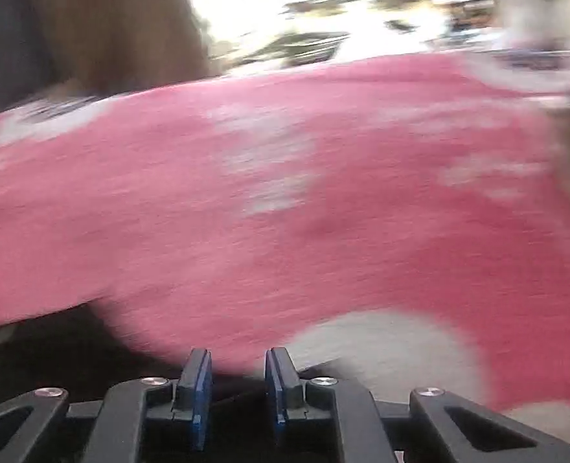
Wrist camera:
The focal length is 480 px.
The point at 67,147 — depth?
about 47.2 centimetres
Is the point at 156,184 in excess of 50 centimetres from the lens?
nope
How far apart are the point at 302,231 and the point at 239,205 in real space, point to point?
about 5.7 centimetres
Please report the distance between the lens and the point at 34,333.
about 25.8 centimetres
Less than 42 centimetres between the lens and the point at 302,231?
yep
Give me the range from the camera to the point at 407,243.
about 26.5 centimetres
